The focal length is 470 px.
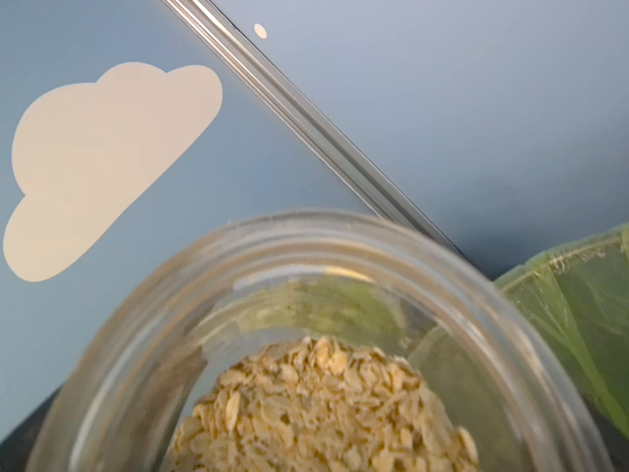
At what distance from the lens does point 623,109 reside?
0.359m

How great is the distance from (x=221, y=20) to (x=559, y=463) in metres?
0.603

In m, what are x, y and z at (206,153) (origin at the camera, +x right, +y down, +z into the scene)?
(-0.138, -0.101, 0.585)

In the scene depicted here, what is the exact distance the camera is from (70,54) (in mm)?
532

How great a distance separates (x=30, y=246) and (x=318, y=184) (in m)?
0.347

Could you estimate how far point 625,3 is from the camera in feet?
0.979

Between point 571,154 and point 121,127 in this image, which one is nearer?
point 571,154

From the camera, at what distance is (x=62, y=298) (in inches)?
20.30

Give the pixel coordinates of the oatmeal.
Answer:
(322, 463)

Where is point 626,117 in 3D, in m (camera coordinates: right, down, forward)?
(0.240, -0.087, 0.363)

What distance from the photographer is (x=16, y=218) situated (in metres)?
0.502

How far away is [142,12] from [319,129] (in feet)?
0.898

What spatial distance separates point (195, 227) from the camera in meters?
0.573

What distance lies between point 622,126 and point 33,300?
57.4 centimetres

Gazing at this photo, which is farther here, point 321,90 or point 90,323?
point 321,90

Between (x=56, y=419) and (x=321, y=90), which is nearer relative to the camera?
(x=56, y=419)

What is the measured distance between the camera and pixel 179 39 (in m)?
0.581

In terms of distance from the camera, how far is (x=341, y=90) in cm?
55.2
